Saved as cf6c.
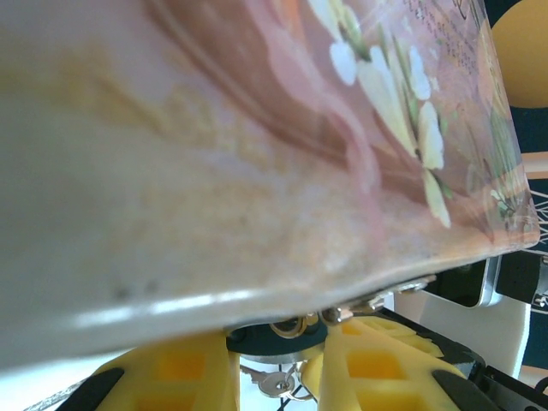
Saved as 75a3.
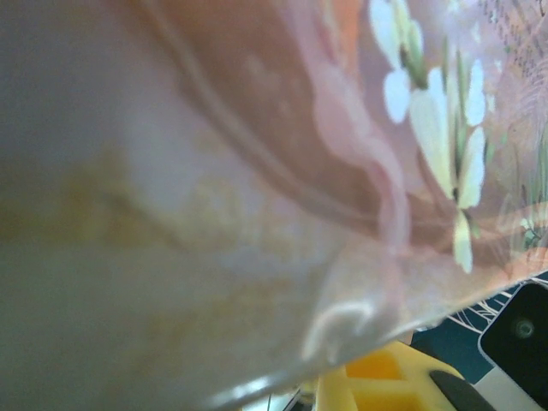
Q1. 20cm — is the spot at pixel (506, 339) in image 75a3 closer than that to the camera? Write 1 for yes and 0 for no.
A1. 1

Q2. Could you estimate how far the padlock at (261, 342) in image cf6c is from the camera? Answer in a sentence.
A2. From where the picture was taken, the padlock at (261, 342) in image cf6c is about 7.5cm away.

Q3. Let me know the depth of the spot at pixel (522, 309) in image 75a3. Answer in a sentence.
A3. The depth of the spot at pixel (522, 309) in image 75a3 is 14.6cm.

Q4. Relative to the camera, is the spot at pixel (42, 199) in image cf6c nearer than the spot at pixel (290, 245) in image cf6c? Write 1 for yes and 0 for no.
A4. 1

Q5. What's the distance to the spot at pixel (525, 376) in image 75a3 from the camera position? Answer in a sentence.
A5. The depth of the spot at pixel (525, 376) in image 75a3 is 13.9cm.

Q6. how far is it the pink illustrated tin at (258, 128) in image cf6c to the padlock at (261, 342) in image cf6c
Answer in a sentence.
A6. The direct distance between the pink illustrated tin at (258, 128) in image cf6c and the padlock at (261, 342) in image cf6c works out to 4.7cm.

